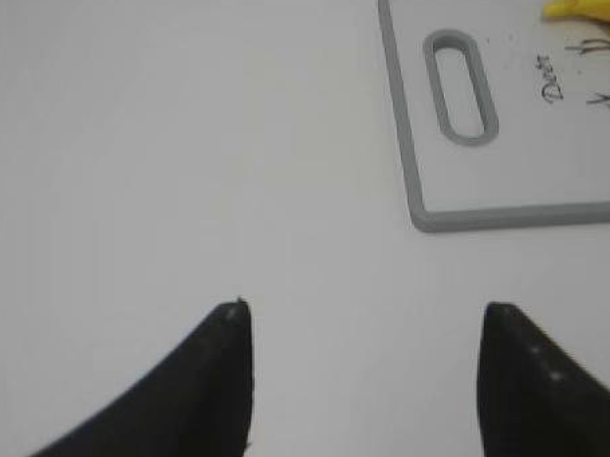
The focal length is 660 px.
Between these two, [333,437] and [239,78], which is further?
[239,78]

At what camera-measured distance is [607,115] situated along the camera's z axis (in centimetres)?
43.0

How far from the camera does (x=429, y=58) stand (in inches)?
18.37

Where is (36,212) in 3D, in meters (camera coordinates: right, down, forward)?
(-0.164, -0.011, 0.421)

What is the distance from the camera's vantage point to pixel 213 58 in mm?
487

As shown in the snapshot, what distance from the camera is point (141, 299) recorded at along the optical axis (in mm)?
384

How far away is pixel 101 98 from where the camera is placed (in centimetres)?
47.0

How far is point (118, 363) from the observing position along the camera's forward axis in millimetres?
365

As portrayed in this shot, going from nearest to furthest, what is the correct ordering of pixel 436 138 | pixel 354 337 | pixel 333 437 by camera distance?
pixel 333 437 < pixel 354 337 < pixel 436 138

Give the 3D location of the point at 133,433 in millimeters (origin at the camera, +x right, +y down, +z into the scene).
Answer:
(-20, 23, 80)

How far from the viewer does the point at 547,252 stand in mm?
384

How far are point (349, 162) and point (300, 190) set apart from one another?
0.125ft

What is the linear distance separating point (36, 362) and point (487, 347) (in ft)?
1.024

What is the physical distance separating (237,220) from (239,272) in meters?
0.037

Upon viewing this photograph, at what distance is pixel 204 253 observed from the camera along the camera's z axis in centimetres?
39.7

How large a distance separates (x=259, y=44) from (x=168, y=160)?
4.78 inches

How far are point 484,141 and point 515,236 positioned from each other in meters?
0.070

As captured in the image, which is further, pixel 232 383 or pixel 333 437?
pixel 333 437

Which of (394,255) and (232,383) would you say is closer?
(232,383)

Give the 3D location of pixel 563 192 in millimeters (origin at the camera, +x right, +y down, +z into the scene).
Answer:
(161, -22, 399)

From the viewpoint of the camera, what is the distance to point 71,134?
45.4cm

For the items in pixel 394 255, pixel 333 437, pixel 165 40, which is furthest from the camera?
pixel 165 40

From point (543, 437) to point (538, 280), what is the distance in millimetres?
306
